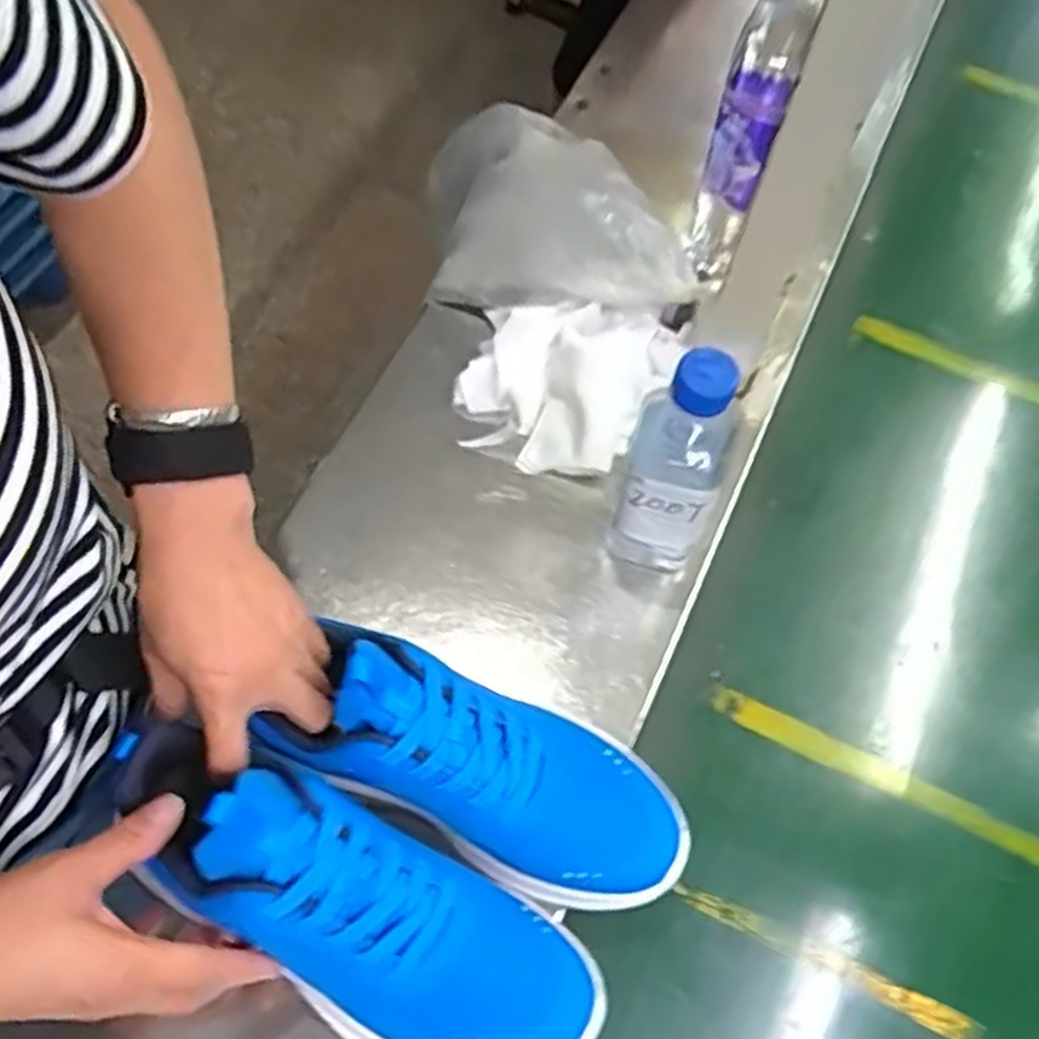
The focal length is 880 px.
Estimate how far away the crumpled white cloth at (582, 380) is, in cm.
62.4
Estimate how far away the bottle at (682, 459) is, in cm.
52.2
